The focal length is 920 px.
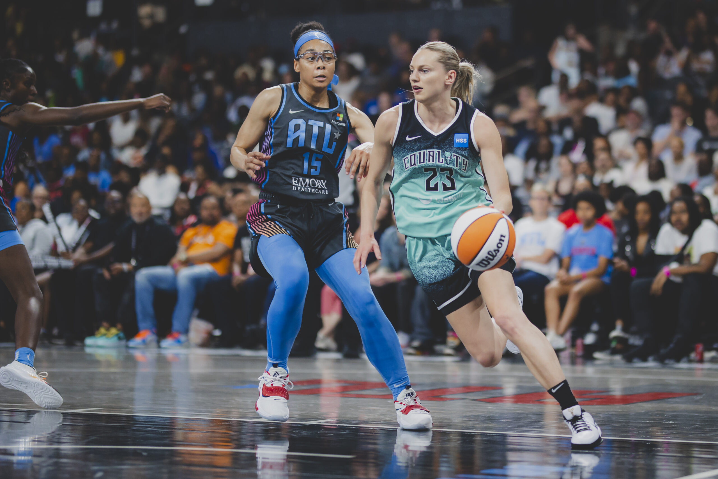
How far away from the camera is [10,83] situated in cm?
583

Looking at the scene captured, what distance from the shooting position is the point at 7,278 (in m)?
5.68

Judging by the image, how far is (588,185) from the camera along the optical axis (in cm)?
1109

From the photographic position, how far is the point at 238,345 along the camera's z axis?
11906 millimetres

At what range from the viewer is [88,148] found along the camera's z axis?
18031 mm

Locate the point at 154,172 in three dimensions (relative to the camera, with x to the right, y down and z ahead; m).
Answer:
(-3.41, -1.12, 15.27)

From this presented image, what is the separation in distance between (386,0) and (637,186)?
8886mm

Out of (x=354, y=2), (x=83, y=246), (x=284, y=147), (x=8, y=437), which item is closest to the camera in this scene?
(x=8, y=437)

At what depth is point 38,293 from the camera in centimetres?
575

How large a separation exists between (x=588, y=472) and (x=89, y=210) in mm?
11101

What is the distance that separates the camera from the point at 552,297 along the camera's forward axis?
10.2m

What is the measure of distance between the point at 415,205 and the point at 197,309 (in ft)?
26.1

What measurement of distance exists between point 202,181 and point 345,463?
10.9 m

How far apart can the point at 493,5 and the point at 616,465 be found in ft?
49.9

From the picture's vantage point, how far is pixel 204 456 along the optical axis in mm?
3941

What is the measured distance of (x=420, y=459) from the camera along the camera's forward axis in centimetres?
392

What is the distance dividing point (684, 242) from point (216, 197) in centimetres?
651

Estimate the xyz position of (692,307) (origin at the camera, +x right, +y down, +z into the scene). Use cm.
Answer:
(340, 70, 934)

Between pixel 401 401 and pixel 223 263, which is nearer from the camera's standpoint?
pixel 401 401

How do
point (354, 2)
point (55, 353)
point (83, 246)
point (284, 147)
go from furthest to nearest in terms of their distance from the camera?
point (354, 2) > point (83, 246) > point (55, 353) > point (284, 147)

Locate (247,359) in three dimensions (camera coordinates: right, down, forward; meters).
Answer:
(-1.22, 1.30, 9.95)

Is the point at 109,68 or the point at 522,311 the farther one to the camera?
the point at 109,68

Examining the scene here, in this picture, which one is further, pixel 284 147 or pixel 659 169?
pixel 659 169
